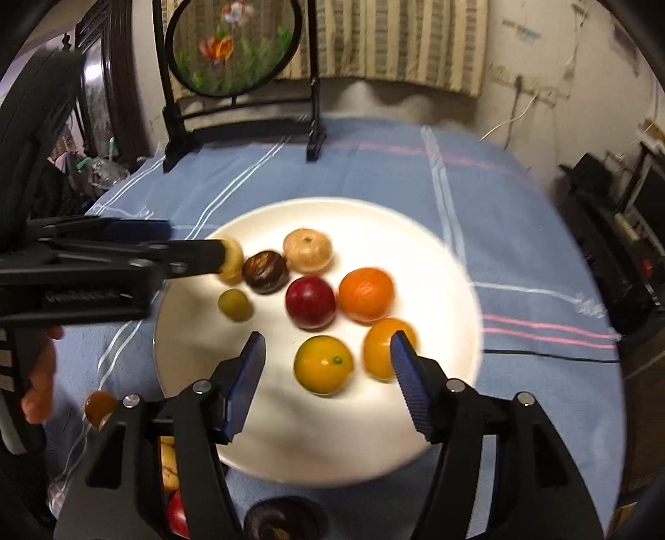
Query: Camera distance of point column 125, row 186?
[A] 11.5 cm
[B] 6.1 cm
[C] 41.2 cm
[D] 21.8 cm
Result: C
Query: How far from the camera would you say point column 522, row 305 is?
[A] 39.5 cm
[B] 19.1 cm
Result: B
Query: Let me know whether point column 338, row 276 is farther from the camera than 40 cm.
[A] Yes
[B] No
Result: B
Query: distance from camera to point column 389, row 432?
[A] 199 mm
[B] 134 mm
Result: B
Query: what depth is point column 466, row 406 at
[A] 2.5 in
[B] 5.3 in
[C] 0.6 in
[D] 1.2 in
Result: A
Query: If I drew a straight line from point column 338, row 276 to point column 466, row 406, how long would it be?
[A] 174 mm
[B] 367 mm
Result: A
